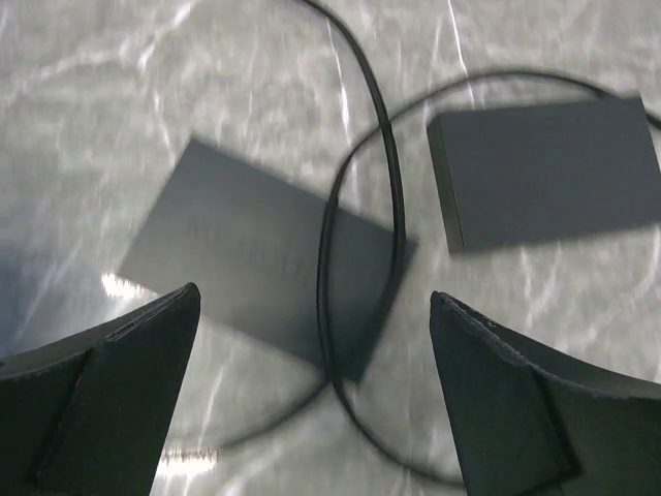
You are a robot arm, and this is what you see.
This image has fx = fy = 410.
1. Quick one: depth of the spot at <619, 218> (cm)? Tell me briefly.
It's about 28 centimetres away.
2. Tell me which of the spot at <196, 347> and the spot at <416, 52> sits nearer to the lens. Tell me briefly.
Going with the spot at <196, 347>.
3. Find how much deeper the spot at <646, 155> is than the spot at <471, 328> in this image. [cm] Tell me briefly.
Just about 18 centimetres.
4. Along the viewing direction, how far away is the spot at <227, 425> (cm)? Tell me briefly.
Depth: 25 centimetres.
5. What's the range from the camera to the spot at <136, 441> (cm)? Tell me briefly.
Looks like 10 centimetres.
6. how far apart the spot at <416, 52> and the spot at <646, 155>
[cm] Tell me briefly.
Around 18 centimetres, point to point.
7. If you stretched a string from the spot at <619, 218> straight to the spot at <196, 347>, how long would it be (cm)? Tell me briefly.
It's about 30 centimetres.
